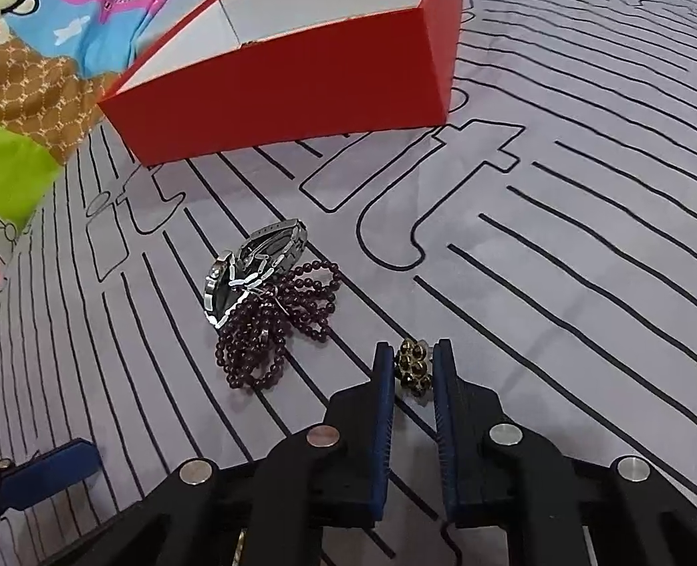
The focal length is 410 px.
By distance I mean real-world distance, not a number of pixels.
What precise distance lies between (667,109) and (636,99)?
0.018 metres

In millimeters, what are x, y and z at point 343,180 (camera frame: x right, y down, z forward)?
(-3, -49, 196)

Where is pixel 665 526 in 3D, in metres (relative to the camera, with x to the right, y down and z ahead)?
(0.052, 0.045, 0.047)

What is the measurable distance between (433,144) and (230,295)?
4.61 inches

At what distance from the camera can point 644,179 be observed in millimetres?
138

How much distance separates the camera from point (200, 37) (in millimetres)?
309

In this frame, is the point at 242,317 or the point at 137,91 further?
the point at 137,91

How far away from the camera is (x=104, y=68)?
1.431ft

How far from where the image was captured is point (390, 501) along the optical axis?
11.7 cm

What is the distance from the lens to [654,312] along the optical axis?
11.3 centimetres

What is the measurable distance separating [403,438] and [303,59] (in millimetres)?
167

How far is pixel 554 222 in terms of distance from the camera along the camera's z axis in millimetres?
145

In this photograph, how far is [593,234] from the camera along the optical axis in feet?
0.444

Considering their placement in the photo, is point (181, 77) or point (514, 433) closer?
point (514, 433)

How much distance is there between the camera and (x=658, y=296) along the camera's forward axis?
0.375 ft

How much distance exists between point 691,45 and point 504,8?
0.474 feet

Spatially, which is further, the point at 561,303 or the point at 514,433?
the point at 561,303
